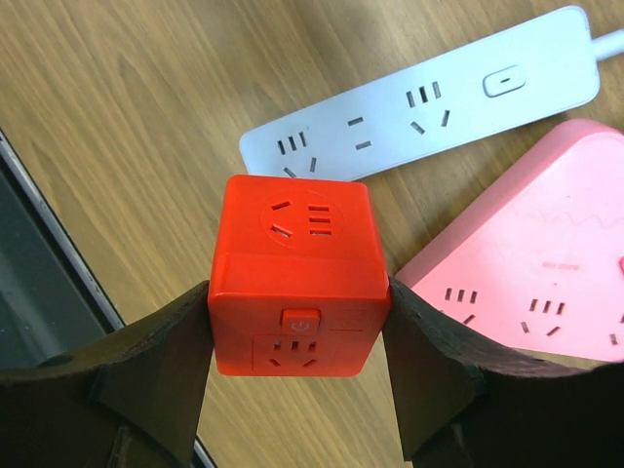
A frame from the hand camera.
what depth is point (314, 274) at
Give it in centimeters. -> 12.4 centimeters.
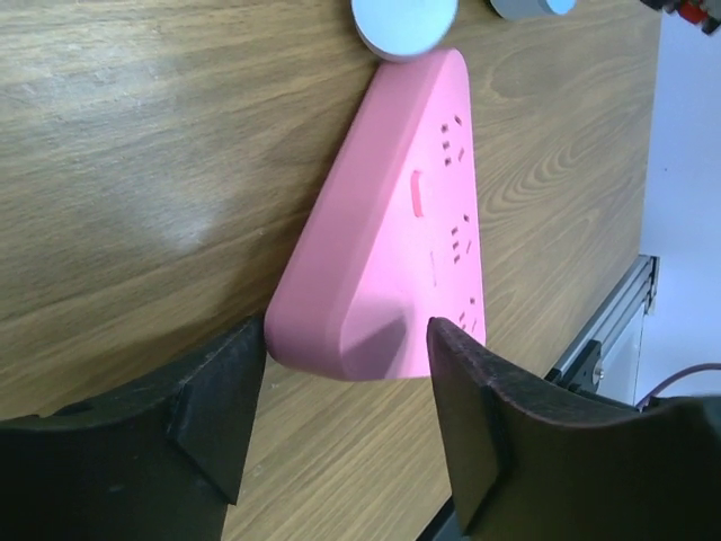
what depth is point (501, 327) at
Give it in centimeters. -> 31.4 centimeters.
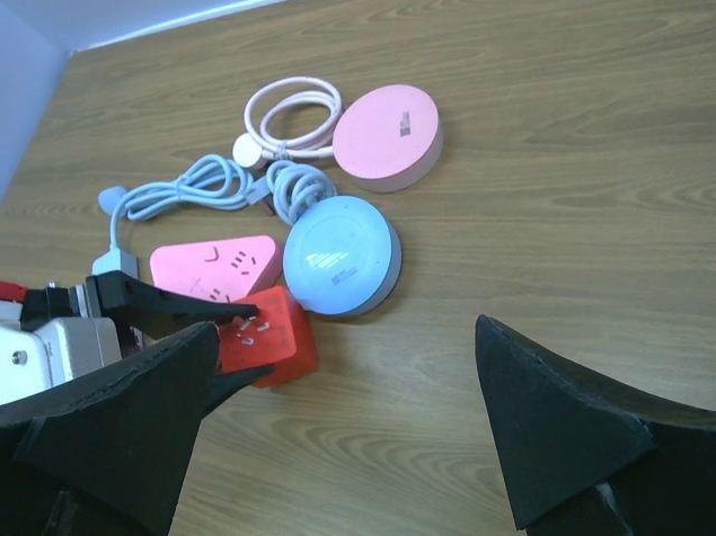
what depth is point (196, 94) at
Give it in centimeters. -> 59.7 centimeters.
